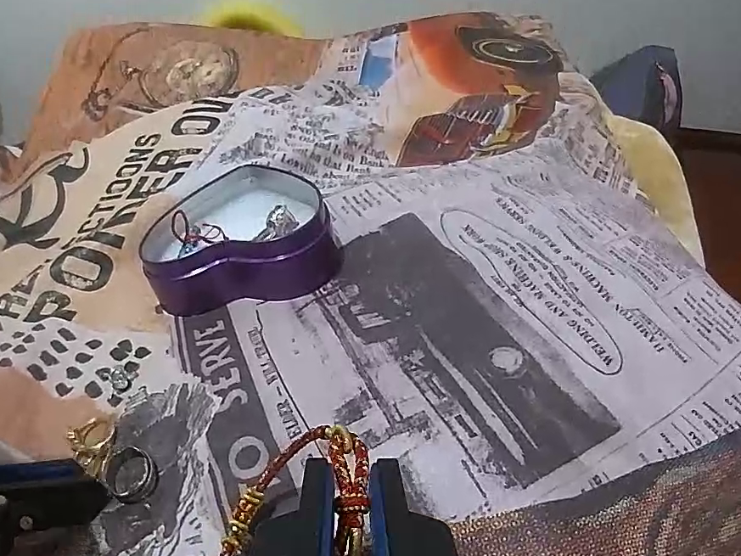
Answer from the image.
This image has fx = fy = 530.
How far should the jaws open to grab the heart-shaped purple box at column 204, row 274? about 9.7 centimetres
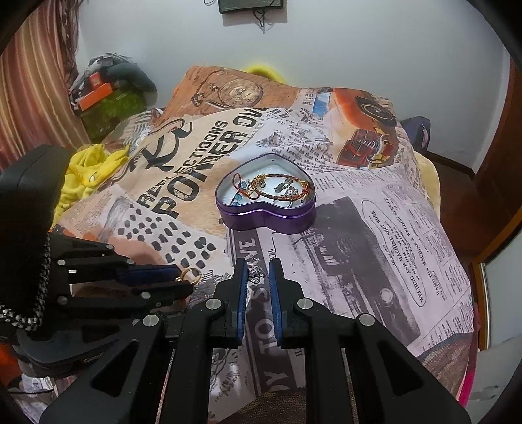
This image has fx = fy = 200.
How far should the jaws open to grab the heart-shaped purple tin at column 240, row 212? about 10.2 centimetres
